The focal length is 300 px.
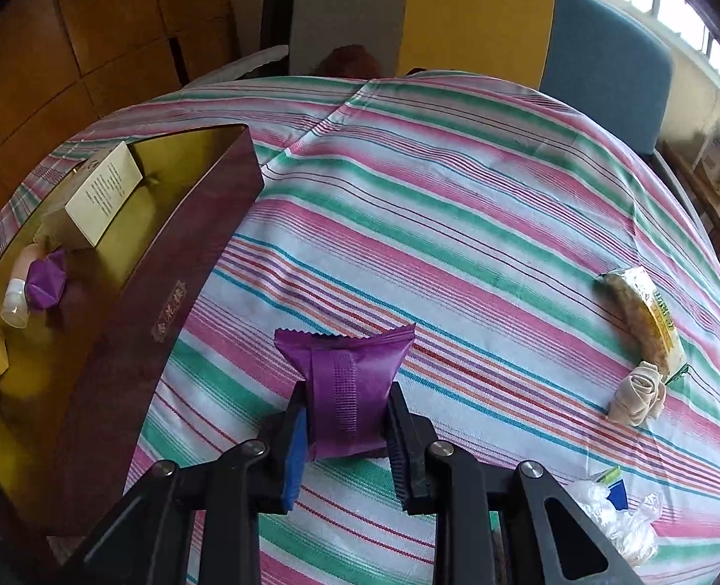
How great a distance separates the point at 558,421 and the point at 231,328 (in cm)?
18.9

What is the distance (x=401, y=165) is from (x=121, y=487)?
0.983 ft

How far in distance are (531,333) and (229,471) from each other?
0.17 metres

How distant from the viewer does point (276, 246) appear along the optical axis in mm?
180

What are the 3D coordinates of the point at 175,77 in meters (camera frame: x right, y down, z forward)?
(-0.722, -0.892, 0.820)

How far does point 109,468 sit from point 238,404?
0.08 m

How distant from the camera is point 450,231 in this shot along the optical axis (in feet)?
0.66

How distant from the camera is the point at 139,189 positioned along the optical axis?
229 mm

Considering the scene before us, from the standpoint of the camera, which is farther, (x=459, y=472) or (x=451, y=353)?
(x=451, y=353)

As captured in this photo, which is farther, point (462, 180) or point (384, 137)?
point (384, 137)

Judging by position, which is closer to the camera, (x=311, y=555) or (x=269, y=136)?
(x=311, y=555)

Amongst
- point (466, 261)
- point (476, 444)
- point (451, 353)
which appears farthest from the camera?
point (466, 261)

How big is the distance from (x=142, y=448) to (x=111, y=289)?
125 millimetres

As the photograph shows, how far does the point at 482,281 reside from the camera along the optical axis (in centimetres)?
17.9

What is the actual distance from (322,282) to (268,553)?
14.5cm

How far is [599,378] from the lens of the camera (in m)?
0.14

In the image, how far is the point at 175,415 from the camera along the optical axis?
4.82 inches

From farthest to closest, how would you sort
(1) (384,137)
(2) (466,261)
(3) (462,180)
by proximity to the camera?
1. (1) (384,137)
2. (3) (462,180)
3. (2) (466,261)

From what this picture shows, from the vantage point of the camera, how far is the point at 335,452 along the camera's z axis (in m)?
0.10

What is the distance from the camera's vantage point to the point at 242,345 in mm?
146

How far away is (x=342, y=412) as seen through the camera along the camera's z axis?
0.10m

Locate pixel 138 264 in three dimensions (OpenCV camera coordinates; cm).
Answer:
(-9.8, -1.4, 10.8)

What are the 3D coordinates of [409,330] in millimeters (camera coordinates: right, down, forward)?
(21, 16, 125)
